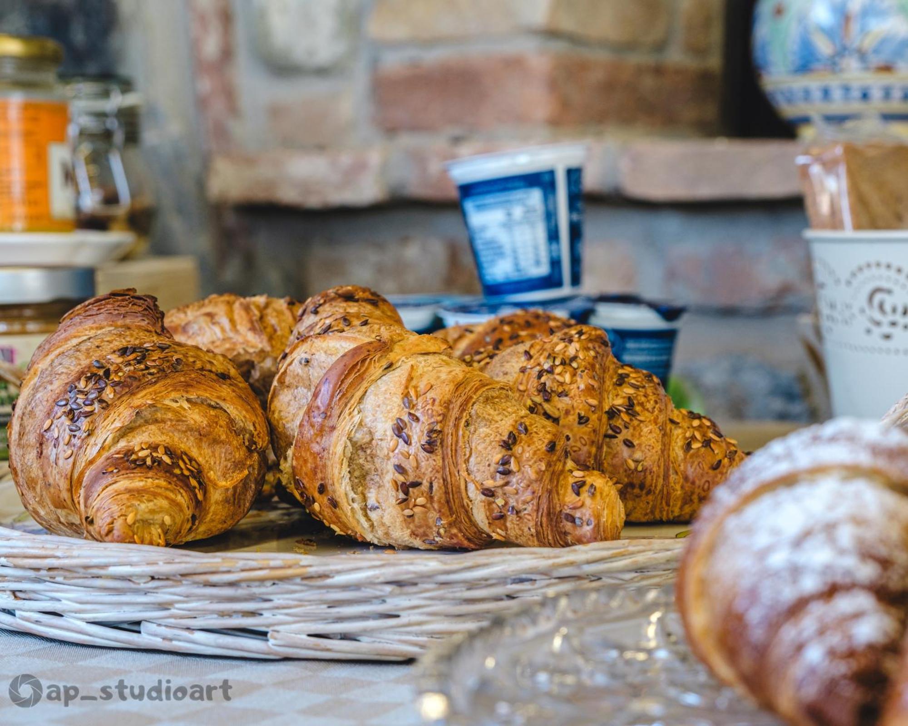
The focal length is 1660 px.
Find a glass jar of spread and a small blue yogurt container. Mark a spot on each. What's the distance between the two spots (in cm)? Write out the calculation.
Glass jar of spread: at (109, 157), depth ≈ 102.5 cm
Small blue yogurt container: at (524, 219), depth ≈ 80.2 cm
Difference across the image ≈ 25.3 cm
Depth difference = 102.5 - 80.2 = 22.3 cm
Total distance = sqrt(difference across the image^2 + depth difference^2) = sqrt(25.3^2 + 22.3^2) = 33.7 cm
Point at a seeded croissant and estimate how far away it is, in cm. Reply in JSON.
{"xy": [420, 439], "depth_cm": 59.2}
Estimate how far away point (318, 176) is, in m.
1.01
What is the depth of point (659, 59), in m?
1.02
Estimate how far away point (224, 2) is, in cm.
104.4
